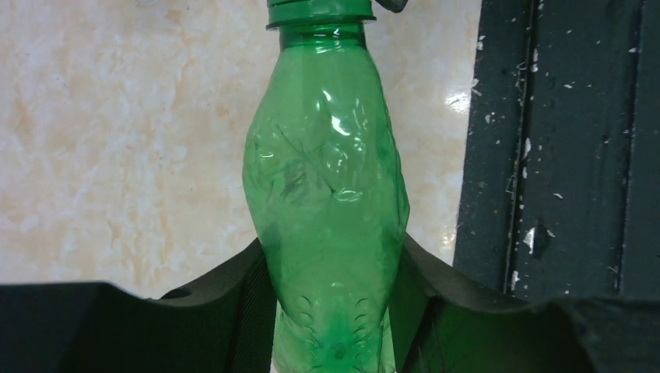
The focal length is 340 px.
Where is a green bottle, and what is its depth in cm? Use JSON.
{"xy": [324, 186], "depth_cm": 9.3}
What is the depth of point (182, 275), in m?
0.30
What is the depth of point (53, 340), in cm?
3.0
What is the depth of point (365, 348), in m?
0.11
